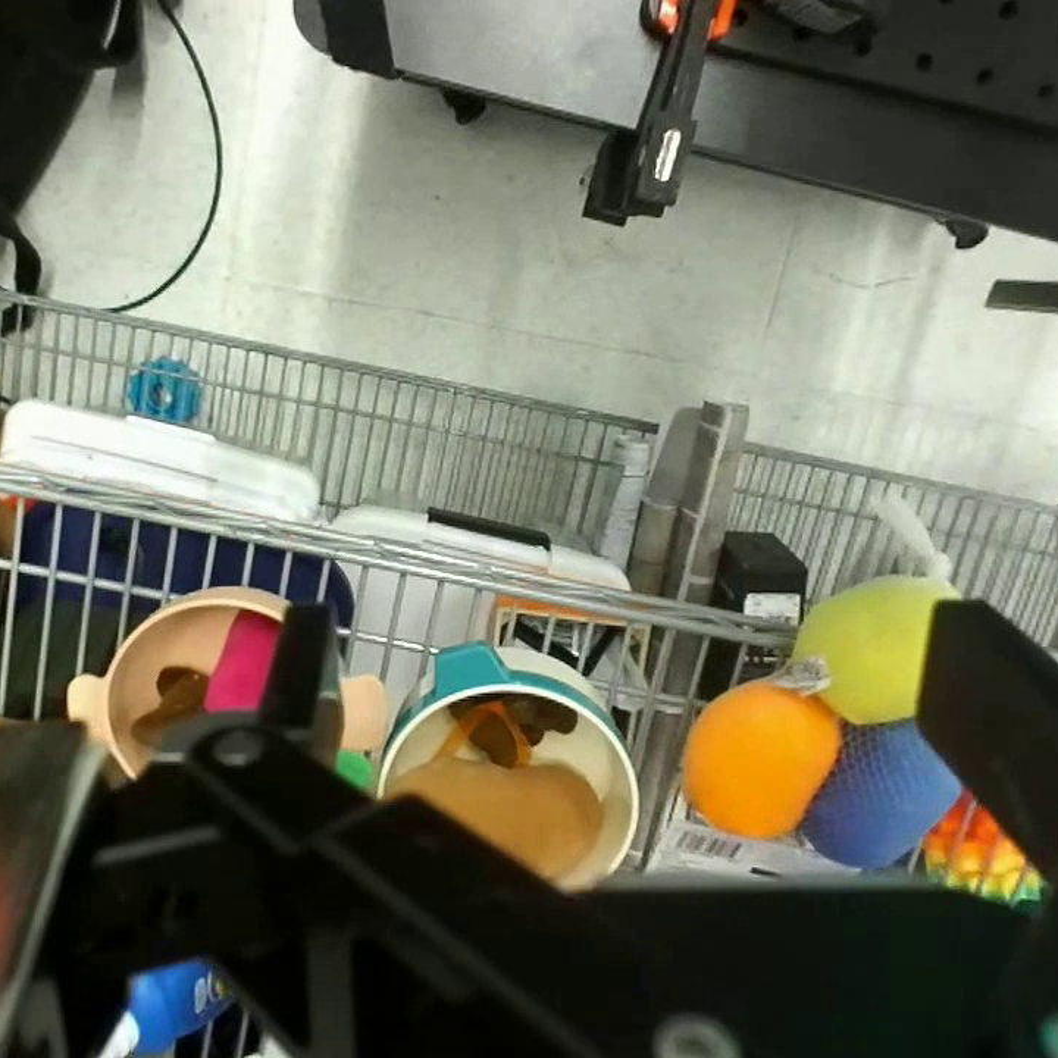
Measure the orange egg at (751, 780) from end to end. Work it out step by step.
Real size ≈ 7.4 cm
Edge pixels: (736, 833), (780, 687)
Size in the image = √((780 − 736)² + (833 − 687)²) = 152 px
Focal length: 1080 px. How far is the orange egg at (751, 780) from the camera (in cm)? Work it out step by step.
Depth = focal length × real size ÷ size in the image = 1080 × 7.4 ÷ 152 = 52.6 cm
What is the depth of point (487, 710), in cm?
54.9
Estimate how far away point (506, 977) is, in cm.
7.6
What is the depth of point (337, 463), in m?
1.226
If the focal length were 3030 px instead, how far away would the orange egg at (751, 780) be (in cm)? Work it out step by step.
Depth = focal length × real size ÷ size in the image = 3030 × 7.4 ÷ 152 = 147.5 cm
